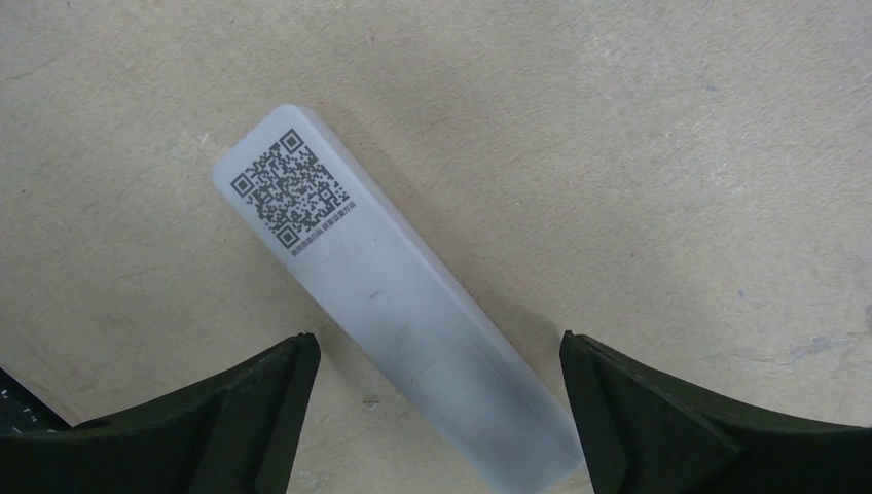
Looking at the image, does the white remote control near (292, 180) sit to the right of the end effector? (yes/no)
No
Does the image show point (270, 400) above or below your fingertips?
Below.
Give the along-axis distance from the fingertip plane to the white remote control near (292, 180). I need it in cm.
Approx. 2.1 centimeters.
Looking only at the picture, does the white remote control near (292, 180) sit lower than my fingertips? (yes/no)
No.
